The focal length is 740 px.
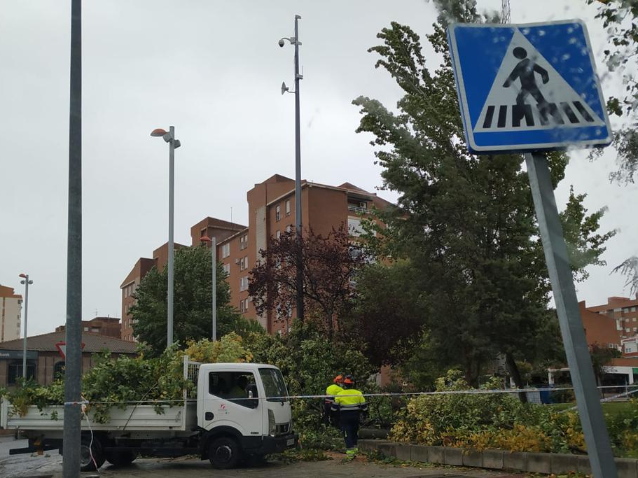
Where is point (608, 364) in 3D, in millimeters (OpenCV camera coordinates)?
(895, 390, 2238)

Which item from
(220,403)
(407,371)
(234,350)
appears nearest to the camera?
(220,403)

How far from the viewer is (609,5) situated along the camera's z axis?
193cm

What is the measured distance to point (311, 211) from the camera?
196 ft

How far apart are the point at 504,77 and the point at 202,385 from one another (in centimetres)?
1286

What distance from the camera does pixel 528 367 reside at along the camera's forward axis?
16.0 metres

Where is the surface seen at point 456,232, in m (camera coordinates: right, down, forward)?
(2.84, -0.13, 15.13)

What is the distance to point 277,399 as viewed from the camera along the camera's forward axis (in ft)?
48.2

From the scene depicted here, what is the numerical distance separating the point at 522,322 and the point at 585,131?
13.4 metres

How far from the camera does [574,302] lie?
6.85ft

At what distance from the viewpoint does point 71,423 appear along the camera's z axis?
9.54 m

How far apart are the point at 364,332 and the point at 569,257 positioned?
16.6m

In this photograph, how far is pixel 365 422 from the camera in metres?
17.8

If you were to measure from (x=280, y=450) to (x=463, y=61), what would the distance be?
12.8 m

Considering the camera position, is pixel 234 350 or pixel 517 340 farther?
pixel 234 350

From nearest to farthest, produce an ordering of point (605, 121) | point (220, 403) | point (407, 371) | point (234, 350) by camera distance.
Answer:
1. point (605, 121)
2. point (220, 403)
3. point (234, 350)
4. point (407, 371)

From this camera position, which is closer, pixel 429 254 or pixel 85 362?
pixel 429 254

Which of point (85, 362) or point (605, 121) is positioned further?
point (85, 362)

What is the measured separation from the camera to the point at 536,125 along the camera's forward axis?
2279 millimetres

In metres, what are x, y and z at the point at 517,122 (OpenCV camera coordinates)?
(0.63, -0.37, 2.33)

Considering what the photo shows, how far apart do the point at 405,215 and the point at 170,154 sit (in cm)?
1048

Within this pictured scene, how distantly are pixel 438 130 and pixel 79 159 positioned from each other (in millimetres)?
7769

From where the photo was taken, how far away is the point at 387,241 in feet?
58.2
